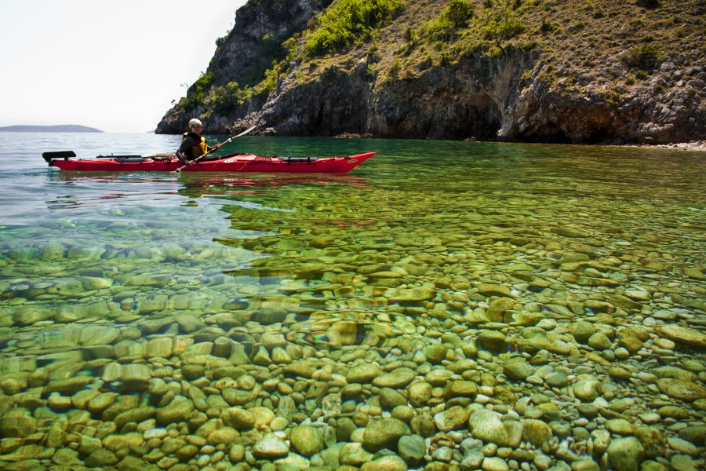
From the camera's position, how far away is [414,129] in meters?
56.1

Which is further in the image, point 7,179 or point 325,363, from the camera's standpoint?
point 7,179

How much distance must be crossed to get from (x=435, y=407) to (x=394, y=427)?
350mm

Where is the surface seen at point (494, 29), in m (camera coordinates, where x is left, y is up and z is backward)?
(-16.78, 24.41, -47.66)

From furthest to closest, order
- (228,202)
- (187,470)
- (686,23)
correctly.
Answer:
(686,23) → (228,202) → (187,470)

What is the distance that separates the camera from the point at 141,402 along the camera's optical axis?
275 cm

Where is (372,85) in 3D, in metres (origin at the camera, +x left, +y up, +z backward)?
(-2.93, 22.93, -61.38)

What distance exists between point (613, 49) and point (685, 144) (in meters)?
13.1

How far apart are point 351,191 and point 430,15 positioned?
65.5m

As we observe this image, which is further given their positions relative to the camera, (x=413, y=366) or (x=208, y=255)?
(x=208, y=255)

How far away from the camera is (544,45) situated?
41.6 metres

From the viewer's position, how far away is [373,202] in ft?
31.9

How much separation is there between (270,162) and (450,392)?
13.4 m

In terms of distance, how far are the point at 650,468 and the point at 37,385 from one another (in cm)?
402

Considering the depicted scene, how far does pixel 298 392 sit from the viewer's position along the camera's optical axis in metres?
2.87

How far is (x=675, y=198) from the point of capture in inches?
405

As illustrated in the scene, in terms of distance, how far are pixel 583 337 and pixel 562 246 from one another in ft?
9.46

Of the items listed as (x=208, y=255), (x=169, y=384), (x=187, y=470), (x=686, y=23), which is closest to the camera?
(x=187, y=470)

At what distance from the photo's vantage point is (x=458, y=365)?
125 inches

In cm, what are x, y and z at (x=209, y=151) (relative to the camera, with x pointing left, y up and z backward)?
(571, 333, -1603)

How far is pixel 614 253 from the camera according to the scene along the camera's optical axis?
5738 mm

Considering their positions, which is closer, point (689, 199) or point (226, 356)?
point (226, 356)

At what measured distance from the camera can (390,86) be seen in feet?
185
